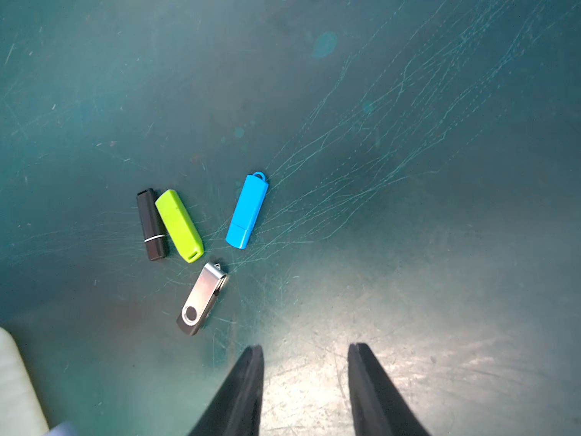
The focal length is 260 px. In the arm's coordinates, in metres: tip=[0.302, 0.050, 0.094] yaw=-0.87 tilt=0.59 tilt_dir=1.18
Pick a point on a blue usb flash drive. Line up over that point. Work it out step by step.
Blue usb flash drive: at (255, 182)
Where the gripper would land: (338, 304)
Error right in the image ≈ -0.061 m
Error up in the image ≈ 0.081 m
Image right, in the arm's axes = (cos(yaw), sin(yaw)) = (cos(-0.87), sin(-0.87)) = (0.645, -0.764)
Image up, in the arm's axes = (-sin(yaw), cos(yaw)) = (0.764, 0.645)
Move = error right · image right + error up · image up = -0.061 · (0.645, -0.764) + 0.081 · (0.764, 0.645) = (0.023, 0.099) m
New position = tip + move = (0.302, 0.050) + (0.023, 0.099) = (0.325, 0.149) m
Distance to move = √(0.023² + 0.099²) = 0.102 m
Lined up already (within 0.02 m)? 0.102 ≥ 0.02, so no
